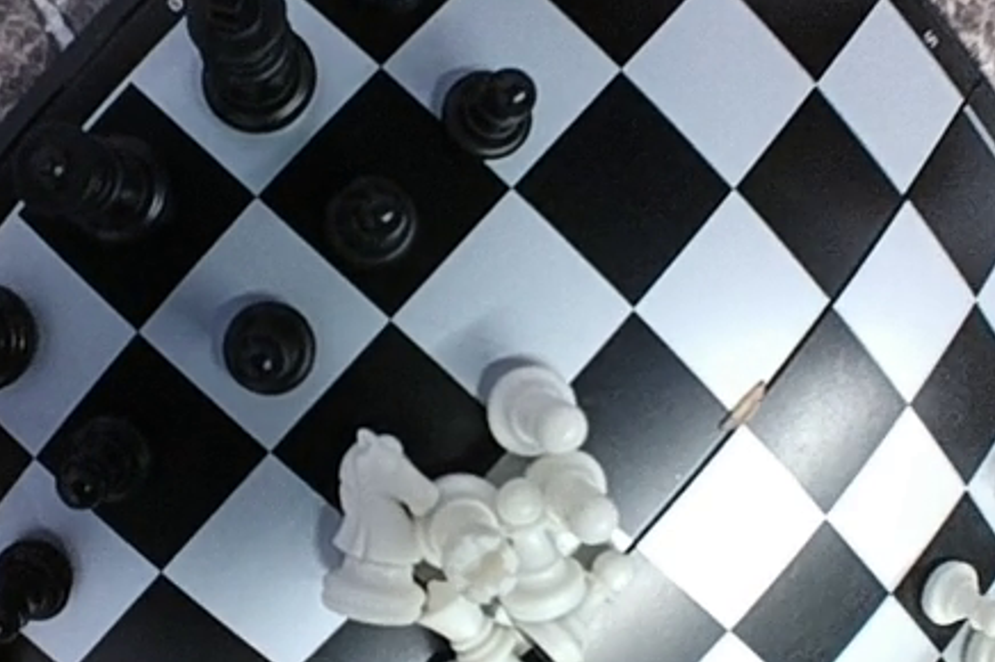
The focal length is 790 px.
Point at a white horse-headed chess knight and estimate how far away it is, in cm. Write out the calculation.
Location: (370, 590)
Endpoints: (370, 621), (395, 440)
Apparent span = sqrt((395 - 370)^2 + (621 - 440)^2) = 183 px
Actual span: about 3.1 cm
Depth = focal length * actual span / apparent span = 790 * 3.1 / 183 = 13.4 cm
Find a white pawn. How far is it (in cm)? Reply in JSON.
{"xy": [955, 601], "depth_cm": 14.4}
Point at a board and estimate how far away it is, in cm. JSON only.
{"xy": [772, 181], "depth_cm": 14.1}
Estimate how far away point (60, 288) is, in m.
0.131
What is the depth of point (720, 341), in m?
0.142
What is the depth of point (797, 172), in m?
0.141
